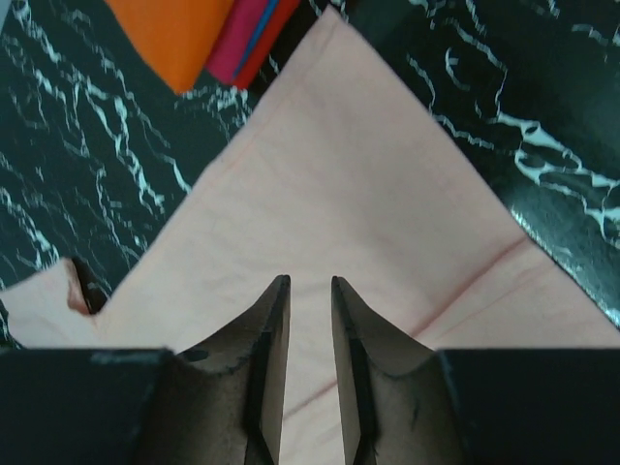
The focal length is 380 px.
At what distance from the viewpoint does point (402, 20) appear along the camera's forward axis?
244 mm

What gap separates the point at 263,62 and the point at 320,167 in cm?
9.2

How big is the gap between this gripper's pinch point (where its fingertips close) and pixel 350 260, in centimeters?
14.7

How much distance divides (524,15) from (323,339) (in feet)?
0.86

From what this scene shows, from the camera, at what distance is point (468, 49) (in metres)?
0.23

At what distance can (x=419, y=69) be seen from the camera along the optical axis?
9.67 inches

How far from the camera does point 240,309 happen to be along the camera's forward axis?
349 millimetres

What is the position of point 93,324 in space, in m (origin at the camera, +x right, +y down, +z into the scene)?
(-0.264, 0.105, 0.450)

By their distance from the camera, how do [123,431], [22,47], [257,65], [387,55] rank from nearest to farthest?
[123,431] → [387,55] → [257,65] → [22,47]

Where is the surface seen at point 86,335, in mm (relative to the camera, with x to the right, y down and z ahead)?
(-279, 121, 461)

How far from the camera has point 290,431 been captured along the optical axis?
0.35m

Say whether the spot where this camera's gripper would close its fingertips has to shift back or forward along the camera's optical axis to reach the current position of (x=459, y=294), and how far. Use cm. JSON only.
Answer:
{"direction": "forward", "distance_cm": 11.5}

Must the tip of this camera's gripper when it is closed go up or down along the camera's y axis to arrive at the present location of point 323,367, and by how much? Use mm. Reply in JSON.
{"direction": "down", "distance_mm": 92}

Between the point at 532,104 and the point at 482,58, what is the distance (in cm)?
4.1

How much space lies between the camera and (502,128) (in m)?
0.23

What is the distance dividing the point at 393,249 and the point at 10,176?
0.48m

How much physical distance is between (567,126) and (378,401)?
228mm

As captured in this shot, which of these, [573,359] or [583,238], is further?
[583,238]

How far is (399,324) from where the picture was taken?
0.29 m

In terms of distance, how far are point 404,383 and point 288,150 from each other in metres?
0.27

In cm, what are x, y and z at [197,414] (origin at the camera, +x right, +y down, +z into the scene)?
(-1.6, 2.4, 5.0)

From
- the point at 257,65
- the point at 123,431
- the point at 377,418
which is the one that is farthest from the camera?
the point at 257,65

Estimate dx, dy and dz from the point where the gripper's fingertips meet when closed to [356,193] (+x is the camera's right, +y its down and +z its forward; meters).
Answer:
(0.033, -0.051, 0.131)

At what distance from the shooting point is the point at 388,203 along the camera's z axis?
27.2cm

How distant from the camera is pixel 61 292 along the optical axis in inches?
18.31

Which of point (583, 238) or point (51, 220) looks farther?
point (51, 220)

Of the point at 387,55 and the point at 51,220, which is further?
the point at 51,220
